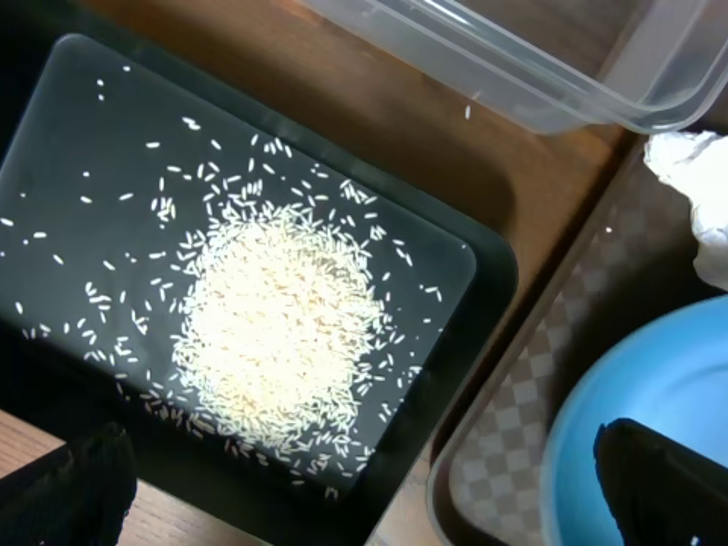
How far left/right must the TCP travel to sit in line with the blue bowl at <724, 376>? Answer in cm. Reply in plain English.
With respect to the gripper tips, the lateral displacement of the blue bowl at <724, 376> is 19.3 cm to the right.
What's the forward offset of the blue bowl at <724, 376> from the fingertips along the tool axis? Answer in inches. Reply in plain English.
Moving straight along its axis, the tool tip reaches the level of the blue bowl at <724, 376> after 5.5 in.
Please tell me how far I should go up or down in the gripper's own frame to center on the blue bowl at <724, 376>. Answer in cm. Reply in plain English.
The gripper's vertical error to the blue bowl at <724, 376>, expressed in its own frame, is 9.1 cm down.
